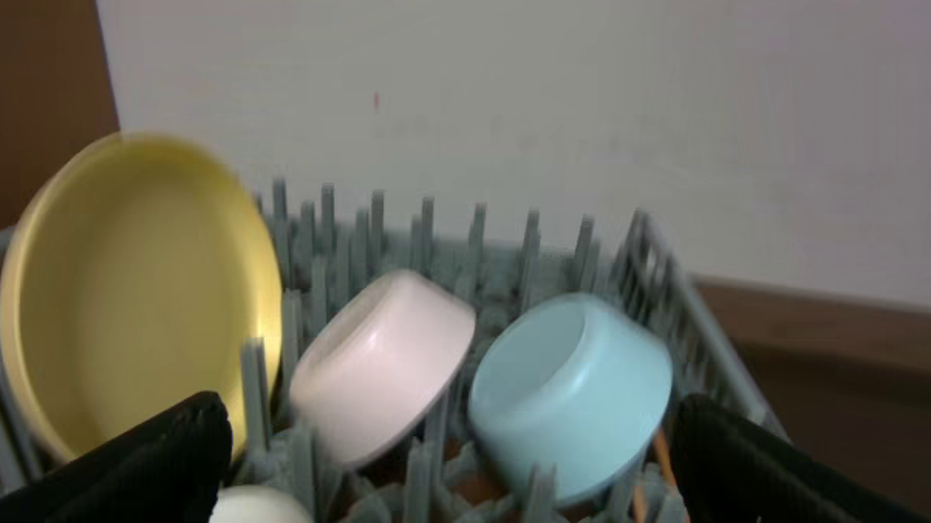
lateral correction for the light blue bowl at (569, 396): Right by 6.0cm.
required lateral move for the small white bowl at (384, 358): Left.
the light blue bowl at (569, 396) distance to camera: 23.7cm.
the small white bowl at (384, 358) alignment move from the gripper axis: Left by 2.9cm, then down by 8.9cm.
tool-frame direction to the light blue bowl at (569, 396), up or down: Down.
